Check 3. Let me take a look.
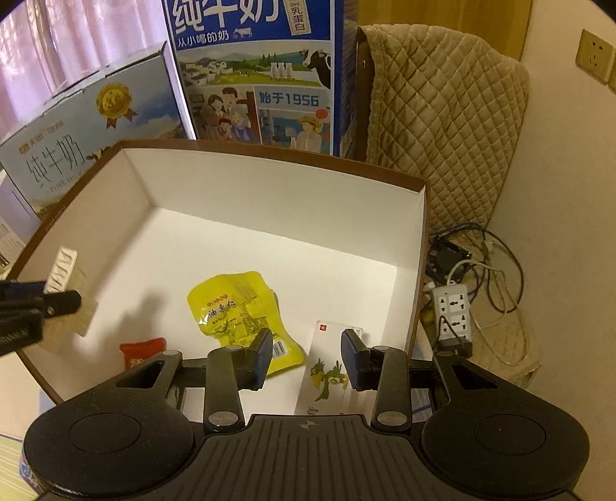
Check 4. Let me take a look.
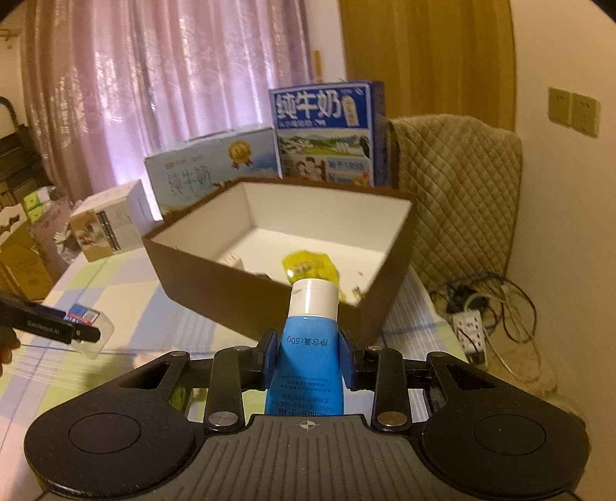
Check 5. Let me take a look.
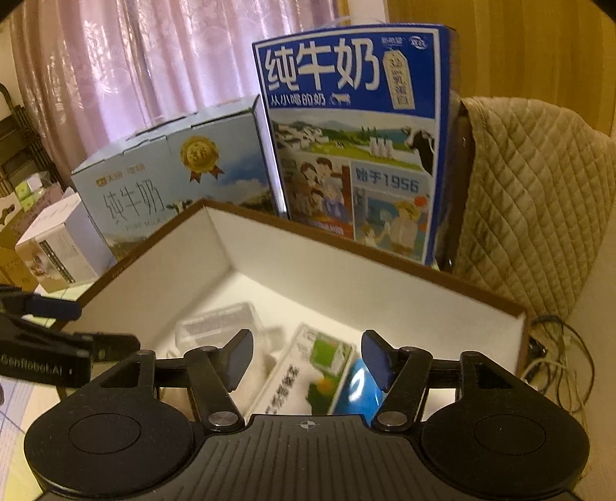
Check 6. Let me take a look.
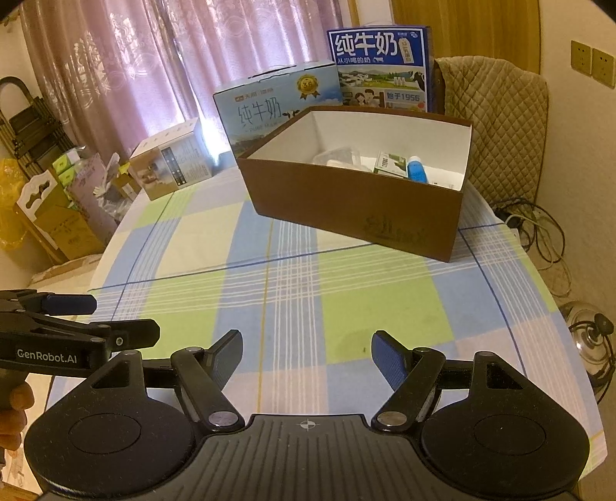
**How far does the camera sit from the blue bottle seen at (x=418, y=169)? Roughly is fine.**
475 mm

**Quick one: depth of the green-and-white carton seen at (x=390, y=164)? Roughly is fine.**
450 mm

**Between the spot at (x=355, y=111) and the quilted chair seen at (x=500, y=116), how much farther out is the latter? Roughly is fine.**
92 mm

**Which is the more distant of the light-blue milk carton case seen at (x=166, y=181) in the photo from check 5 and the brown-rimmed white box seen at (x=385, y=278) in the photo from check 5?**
the light-blue milk carton case

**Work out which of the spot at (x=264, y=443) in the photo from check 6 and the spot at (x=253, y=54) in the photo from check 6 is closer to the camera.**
the spot at (x=264, y=443) in the photo from check 6

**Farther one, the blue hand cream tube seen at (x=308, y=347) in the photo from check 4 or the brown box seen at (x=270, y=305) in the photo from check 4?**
the brown box

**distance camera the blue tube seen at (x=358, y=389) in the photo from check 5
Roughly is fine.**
222 mm

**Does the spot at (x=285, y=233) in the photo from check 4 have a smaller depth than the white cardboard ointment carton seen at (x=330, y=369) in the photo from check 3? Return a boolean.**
false

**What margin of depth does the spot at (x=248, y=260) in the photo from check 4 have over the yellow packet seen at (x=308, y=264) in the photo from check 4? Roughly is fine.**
77 mm

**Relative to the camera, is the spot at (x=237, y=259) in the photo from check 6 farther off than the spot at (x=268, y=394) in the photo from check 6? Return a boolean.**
true

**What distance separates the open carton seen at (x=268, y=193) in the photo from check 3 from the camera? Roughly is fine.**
269 mm

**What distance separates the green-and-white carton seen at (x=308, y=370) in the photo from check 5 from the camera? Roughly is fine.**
220 mm

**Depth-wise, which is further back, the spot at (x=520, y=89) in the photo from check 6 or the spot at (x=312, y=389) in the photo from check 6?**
the spot at (x=520, y=89) in the photo from check 6

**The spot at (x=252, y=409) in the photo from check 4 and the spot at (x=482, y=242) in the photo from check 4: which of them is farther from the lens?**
the spot at (x=482, y=242) in the photo from check 4

